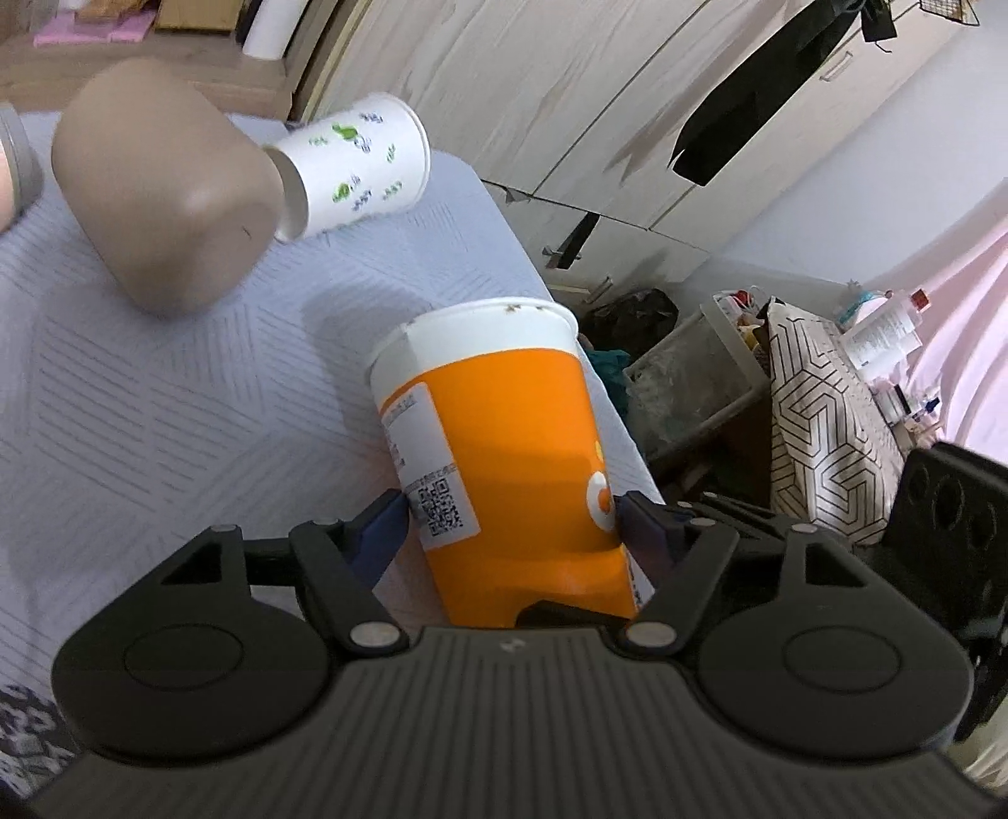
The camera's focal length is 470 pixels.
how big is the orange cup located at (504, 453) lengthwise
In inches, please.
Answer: 3.7 inches
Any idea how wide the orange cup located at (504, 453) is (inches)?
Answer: 2.5 inches
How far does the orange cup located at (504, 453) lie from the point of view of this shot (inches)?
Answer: 5.3 inches
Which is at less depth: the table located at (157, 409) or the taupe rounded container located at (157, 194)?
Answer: the taupe rounded container
